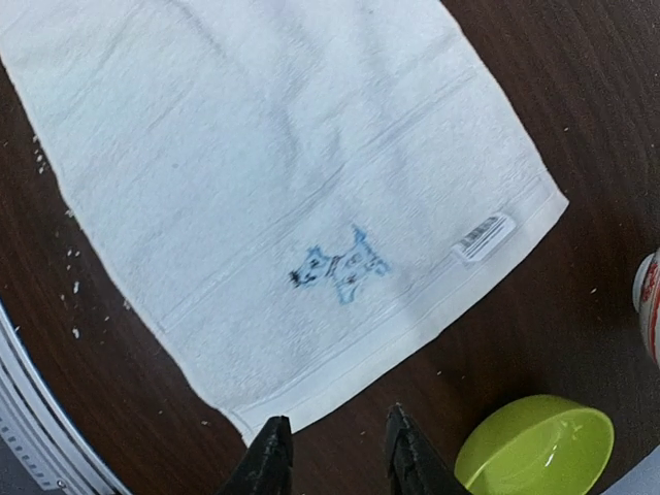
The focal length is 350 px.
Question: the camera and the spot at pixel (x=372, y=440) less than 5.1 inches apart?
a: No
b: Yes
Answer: a

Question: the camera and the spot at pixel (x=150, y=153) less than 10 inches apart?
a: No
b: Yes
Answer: b

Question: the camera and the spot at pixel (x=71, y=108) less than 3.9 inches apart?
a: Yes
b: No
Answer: b

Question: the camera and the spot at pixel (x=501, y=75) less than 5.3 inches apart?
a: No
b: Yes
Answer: a

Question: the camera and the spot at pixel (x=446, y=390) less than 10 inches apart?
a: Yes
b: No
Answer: a

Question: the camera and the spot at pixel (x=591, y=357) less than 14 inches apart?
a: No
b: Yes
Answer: b

